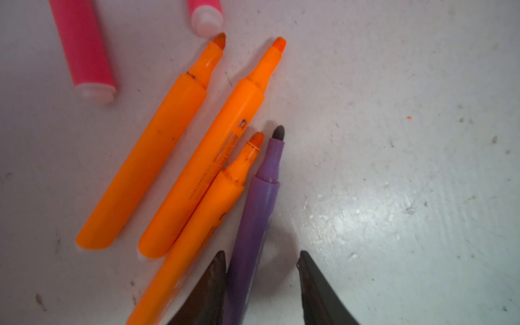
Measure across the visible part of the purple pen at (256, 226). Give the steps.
Real size ≈ 1.4 cm
Edges: (240, 222), (267, 229)
Size in pixels = √((267 - 240)² + (229 - 222)²) = 28 px
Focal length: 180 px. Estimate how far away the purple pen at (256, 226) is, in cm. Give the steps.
Depth = focal length × real size / size in pixels = 180 × 1.4 / 28 = 9.0 cm
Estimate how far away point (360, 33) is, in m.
0.093
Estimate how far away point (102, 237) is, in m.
0.091
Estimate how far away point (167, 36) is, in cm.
9.4
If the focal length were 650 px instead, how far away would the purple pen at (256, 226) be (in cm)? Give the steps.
Depth = focal length × real size / size in pixels = 650 × 1.4 / 28 = 32.5 cm
